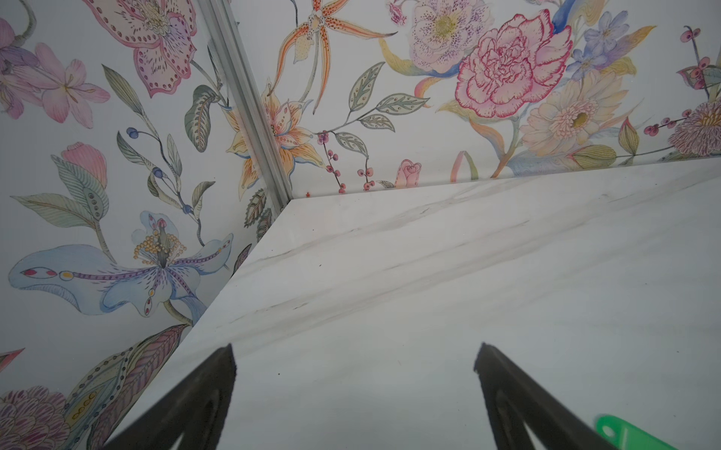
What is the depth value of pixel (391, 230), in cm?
37.0 centimeters

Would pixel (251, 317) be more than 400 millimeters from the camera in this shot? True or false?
False

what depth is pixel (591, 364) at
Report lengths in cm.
18.4 centimeters

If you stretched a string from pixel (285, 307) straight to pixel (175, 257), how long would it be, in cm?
17.7 centimeters

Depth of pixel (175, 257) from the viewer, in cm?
33.9 centimeters

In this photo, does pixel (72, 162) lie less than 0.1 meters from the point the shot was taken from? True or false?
False

